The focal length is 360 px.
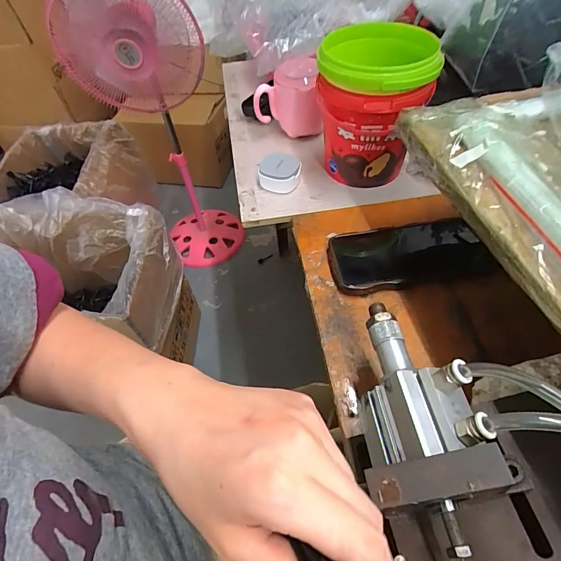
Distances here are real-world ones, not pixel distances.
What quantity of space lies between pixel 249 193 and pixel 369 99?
19.2 centimetres

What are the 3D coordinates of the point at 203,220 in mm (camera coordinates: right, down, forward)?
(-305, -237, 1442)

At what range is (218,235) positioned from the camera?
4.621ft

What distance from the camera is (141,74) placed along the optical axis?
2.840ft

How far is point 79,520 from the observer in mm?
175

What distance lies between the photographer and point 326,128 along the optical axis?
0.460 meters

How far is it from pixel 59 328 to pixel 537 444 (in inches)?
15.25

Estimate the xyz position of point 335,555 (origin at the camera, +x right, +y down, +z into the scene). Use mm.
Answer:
(21, 104, 137)

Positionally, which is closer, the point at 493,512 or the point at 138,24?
the point at 493,512

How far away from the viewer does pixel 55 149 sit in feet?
4.072

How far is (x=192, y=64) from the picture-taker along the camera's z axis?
37.72 inches

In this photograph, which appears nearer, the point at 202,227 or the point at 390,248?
the point at 390,248

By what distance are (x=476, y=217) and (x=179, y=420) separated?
9.27 inches

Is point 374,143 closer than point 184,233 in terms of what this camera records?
Yes

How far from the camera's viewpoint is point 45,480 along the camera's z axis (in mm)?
171

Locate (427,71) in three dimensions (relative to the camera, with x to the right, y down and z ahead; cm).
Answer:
(15.0, -21.3, 37.1)

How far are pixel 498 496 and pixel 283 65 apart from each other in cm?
54.0

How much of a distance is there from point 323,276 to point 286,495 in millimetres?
281

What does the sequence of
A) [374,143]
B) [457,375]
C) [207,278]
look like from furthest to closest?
[207,278] → [374,143] → [457,375]

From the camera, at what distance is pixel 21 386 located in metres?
0.241

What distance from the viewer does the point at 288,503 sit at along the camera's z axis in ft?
0.447

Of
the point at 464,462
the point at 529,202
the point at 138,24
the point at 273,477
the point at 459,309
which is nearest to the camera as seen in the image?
the point at 273,477

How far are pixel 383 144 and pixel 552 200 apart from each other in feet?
0.767
